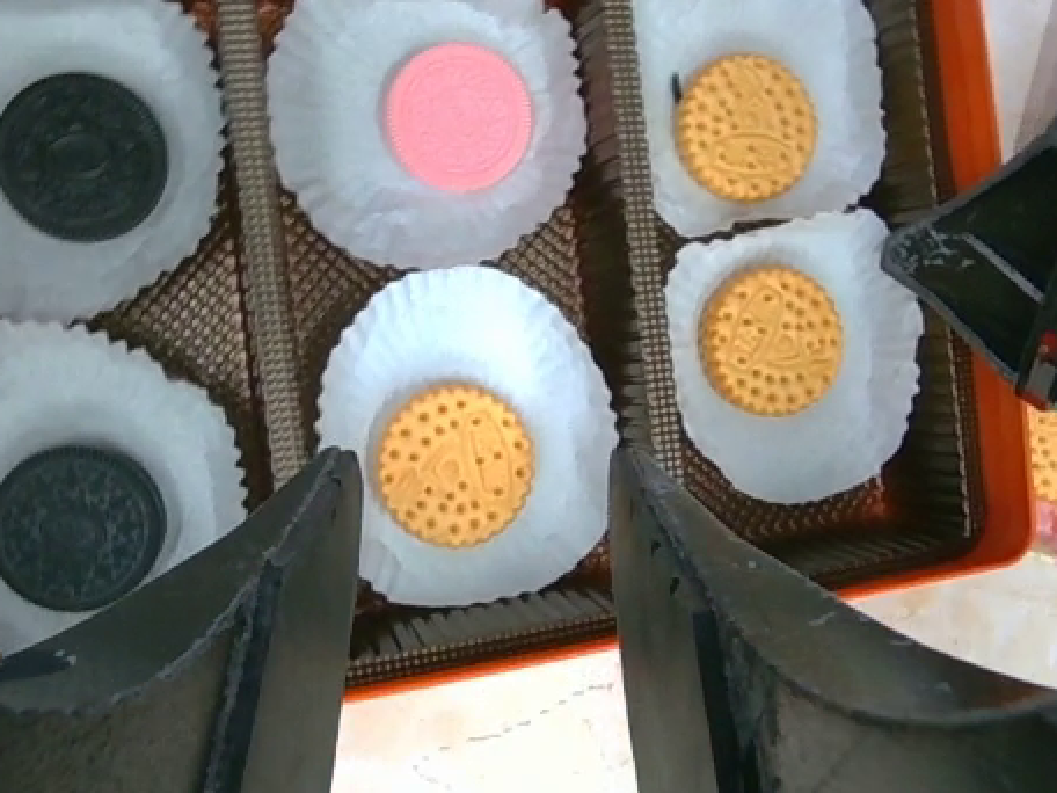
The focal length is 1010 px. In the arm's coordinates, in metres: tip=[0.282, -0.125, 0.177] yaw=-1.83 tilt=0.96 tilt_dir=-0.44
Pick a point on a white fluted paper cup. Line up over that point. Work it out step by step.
White fluted paper cup: pixel (38, 393)
Going straight down, the gripper lands at: (356, 445)
Offset right in the picture ≈ -0.087 m
Offset up in the picture ≈ 0.014 m
Picture right, in the arm's axes = (cos(yaw), sin(yaw)) = (cos(-1.83), sin(-1.83)) = (-0.256, -0.967)
Picture up, in the arm's axes = (-sin(yaw), cos(yaw)) = (0.967, -0.256)
Move = offset right · picture right + offset up · picture up = -0.087 · (-0.256, -0.967) + 0.014 · (0.967, -0.256) = (0.036, 0.081) m
Goal = tip + move = (0.282, -0.125) + (0.036, 0.081) = (0.318, -0.044) m
Length of the move = √(0.036² + 0.081²) = 0.089 m
Already lined up (within 0.02 m)? 0.089 ≥ 0.02, so no
